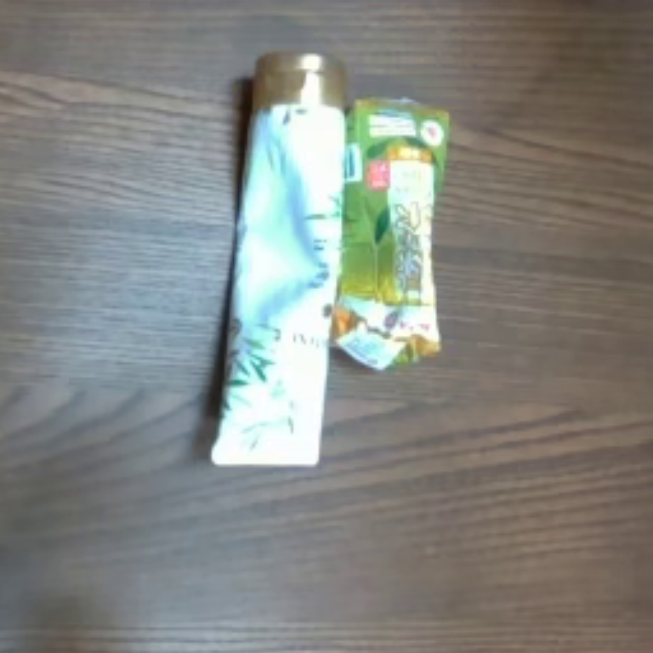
What length does the green packet seen at (388, 335) have? Around 14 centimeters, longest side.
How wide does the green packet seen at (388, 335) measure? I'd say 4 centimeters.
Need depth of the green packet seen at (388, 335) from the camera. It's roughly 42 centimeters from the lens.
